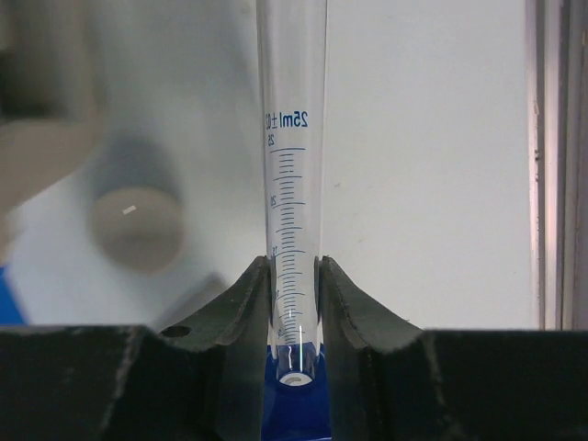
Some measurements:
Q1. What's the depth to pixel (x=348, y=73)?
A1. 23.4 cm

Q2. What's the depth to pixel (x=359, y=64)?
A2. 23.3 cm

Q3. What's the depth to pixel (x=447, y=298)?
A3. 30.8 cm

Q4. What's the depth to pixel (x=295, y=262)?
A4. 11.9 cm

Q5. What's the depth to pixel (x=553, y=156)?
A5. 27.1 cm

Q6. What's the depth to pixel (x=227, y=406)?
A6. 6.2 cm

